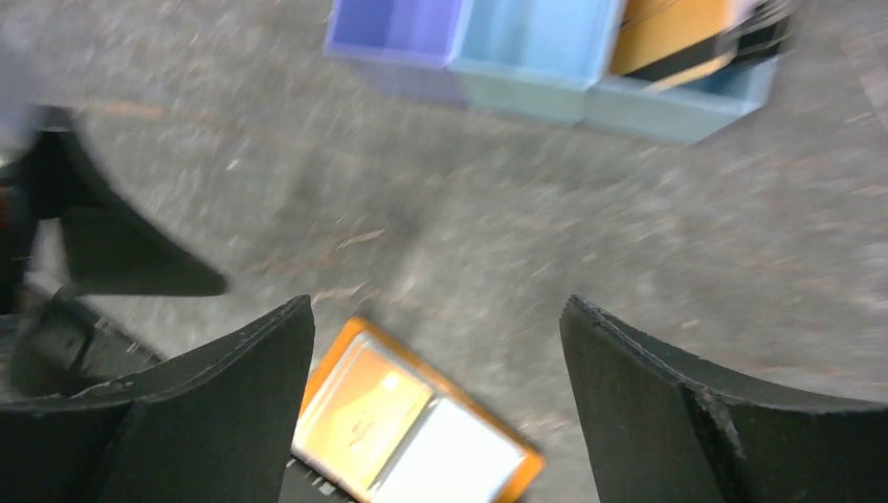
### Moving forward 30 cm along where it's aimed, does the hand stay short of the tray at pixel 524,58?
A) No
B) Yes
A

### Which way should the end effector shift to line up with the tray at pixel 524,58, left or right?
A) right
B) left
A

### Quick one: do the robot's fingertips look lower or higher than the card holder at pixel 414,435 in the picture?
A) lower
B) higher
B

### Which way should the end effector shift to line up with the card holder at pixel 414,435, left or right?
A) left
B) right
A

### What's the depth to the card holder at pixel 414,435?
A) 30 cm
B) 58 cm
A

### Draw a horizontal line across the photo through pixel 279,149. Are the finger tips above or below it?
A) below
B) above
A

